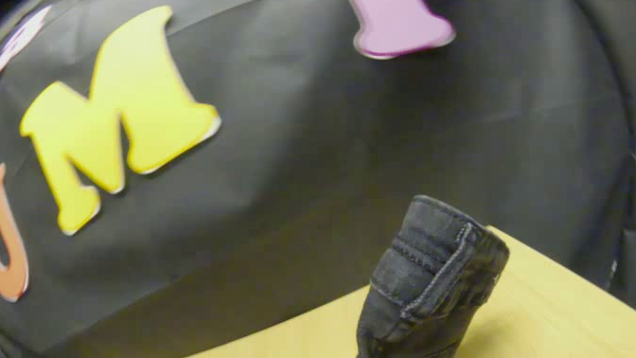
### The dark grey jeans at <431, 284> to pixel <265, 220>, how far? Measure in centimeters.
34.1cm.

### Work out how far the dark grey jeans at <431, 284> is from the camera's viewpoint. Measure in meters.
0.099m.

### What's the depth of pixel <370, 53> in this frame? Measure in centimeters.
39.4cm.

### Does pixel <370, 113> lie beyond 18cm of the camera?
Yes.

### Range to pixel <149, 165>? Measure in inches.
15.0in.

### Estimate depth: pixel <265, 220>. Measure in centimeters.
41.9cm.

